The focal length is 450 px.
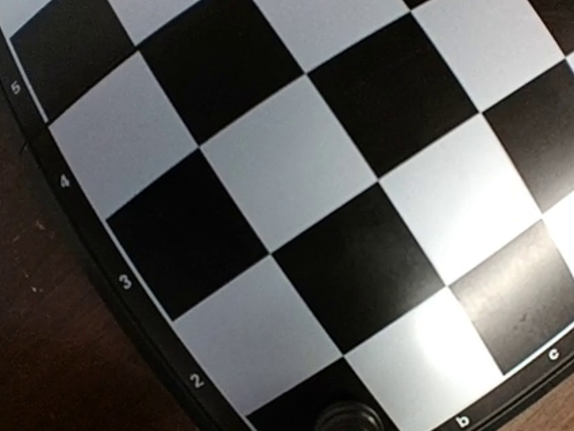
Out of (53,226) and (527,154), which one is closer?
(527,154)

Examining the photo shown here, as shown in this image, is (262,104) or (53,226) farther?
(53,226)

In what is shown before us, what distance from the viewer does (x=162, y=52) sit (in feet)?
0.360

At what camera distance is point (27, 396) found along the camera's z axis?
135 mm

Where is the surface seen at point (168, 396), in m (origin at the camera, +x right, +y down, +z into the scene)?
(-0.038, 0.055, 0.131)

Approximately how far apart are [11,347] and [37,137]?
7.4 cm

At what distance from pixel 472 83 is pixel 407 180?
3.0 centimetres

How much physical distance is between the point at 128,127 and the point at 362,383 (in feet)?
0.290

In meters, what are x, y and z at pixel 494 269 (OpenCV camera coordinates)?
(0.052, 0.014, 0.106)

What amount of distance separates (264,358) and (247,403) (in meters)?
0.014

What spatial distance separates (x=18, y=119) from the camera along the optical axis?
11.4 centimetres

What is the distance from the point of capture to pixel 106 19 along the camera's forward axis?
0.363ft

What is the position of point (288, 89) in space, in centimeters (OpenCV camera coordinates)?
(0.0, -3.0, 10.8)

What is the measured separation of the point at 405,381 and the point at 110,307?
0.080m

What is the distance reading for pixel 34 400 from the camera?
5.29 inches

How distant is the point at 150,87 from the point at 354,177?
5.7 cm

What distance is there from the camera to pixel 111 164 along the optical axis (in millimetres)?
112

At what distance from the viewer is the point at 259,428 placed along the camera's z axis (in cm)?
11.3

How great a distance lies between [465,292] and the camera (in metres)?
0.107

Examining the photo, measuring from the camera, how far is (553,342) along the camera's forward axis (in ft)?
0.345
